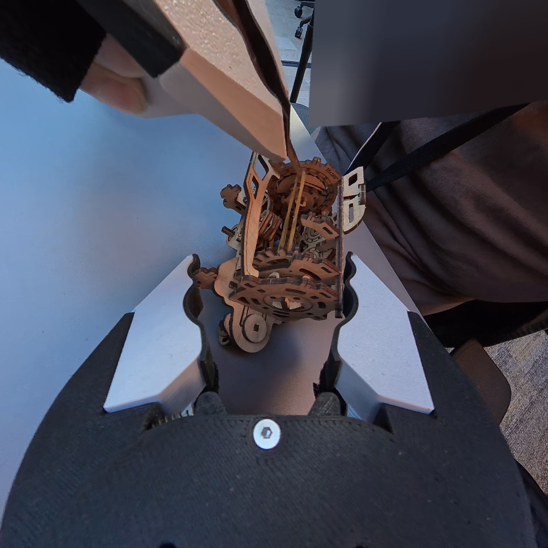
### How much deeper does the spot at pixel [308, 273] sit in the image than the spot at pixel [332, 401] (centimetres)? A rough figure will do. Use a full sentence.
The range offset of the spot at pixel [308, 273] beyond the spot at pixel [332, 401] is 5cm.

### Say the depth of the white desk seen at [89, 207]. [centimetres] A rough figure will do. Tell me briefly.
The depth of the white desk seen at [89, 207] is 15cm.

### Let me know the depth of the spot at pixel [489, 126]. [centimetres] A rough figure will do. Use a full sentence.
In this image, the depth of the spot at pixel [489, 126] is roughly 16cm.

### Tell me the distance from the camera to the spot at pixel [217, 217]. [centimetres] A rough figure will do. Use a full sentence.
Judging by eye, the spot at pixel [217, 217] is 18cm from the camera.

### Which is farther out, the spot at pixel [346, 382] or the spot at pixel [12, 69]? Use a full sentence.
Comparing the spot at pixel [12, 69] and the spot at pixel [346, 382], the more distant object is the spot at pixel [12, 69].

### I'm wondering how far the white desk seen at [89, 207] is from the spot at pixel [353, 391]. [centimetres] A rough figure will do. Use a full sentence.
The vector from the spot at pixel [353, 391] to the white desk seen at [89, 207] has a length of 19cm.

